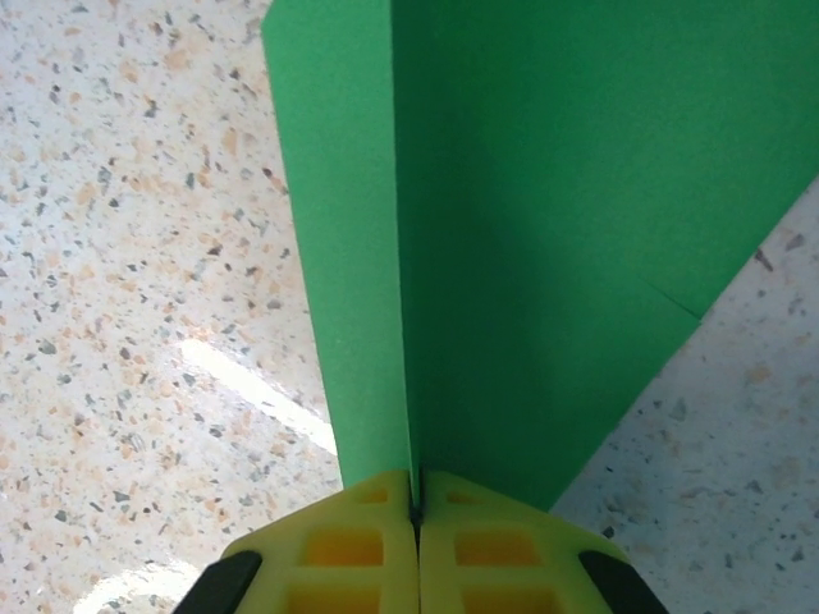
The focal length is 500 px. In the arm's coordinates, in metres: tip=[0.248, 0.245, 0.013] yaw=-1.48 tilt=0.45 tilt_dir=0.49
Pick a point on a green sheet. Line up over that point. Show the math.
Green sheet: pixel (532, 184)
Going straight down, the gripper lands at: (421, 491)
Gap right in the image: about 0.021 m
Gap up in the image: about 0.056 m
Image right, in the arm's axes = (cos(yaw), sin(yaw)) = (cos(-1.48), sin(-1.48)) = (0.091, -0.996)
Image up, in the arm's axes = (-sin(yaw), cos(yaw)) = (0.996, 0.091)
Move = gap right * image right + gap up * image up = 0.021 * (0.091, -0.996) + 0.056 * (0.996, 0.091) = (0.058, -0.016) m
Target = tip + move = (0.248, 0.245) + (0.058, -0.016) = (0.306, 0.229) m
Length of the move = sqrt(0.058^2 + (-0.016)^2) = 0.060 m
Lined up before moving (within 0.02 m)? 0.060 >= 0.02, so no
